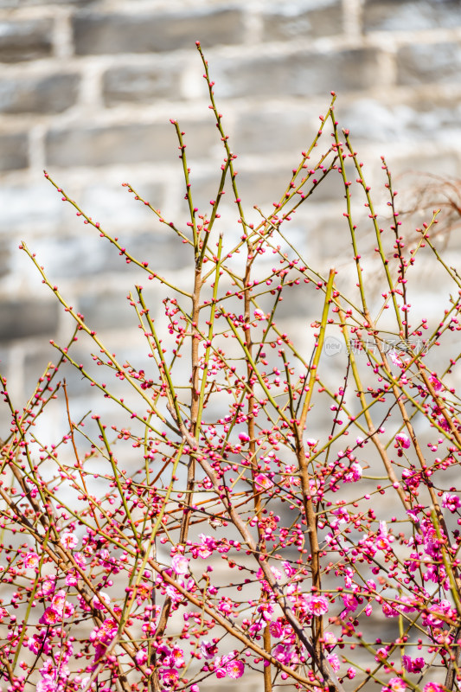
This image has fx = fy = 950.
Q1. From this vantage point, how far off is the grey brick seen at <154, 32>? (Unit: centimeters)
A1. Around 215.3 centimeters.

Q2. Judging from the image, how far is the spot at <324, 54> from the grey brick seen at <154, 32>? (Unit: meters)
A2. About 0.388 meters apart.

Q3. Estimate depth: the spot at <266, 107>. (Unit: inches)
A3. 83.6 inches.

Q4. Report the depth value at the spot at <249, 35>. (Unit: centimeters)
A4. That's 213.2 centimeters.

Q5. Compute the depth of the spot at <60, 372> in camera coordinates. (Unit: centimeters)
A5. Maybe 209.1 centimeters.

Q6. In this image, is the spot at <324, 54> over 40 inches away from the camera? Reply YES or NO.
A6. YES

